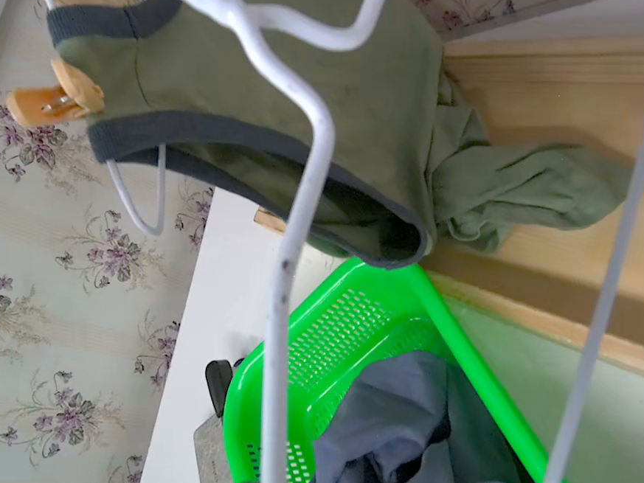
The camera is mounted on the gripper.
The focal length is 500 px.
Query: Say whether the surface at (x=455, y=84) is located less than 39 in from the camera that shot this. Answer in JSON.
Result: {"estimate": true}
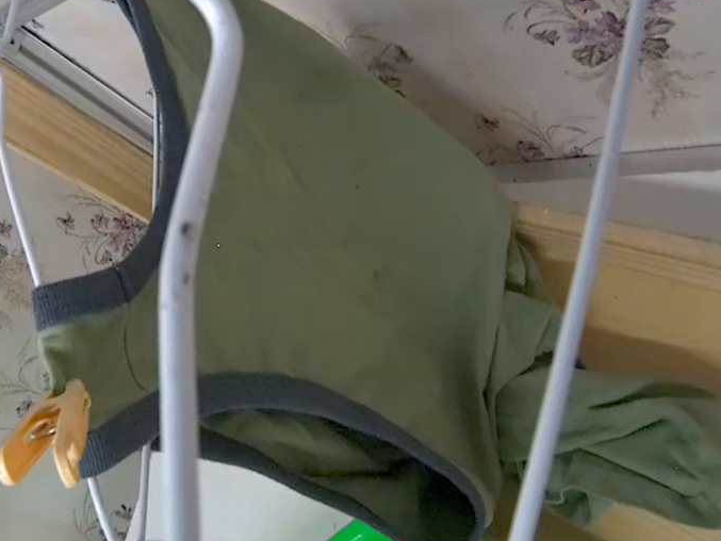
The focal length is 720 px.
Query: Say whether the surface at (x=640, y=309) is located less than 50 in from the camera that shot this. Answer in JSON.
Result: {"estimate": true}
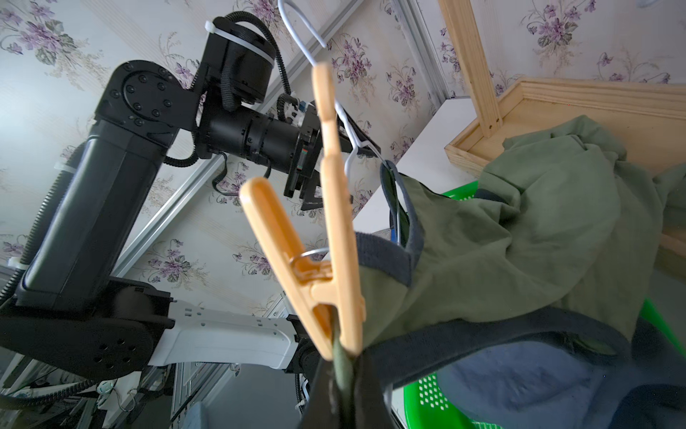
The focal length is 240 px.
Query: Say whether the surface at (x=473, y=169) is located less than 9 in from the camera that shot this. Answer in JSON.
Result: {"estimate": false}
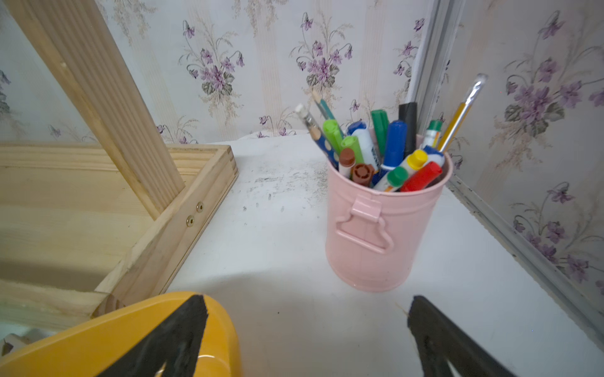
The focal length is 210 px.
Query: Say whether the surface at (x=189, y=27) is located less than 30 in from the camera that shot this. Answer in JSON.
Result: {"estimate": true}
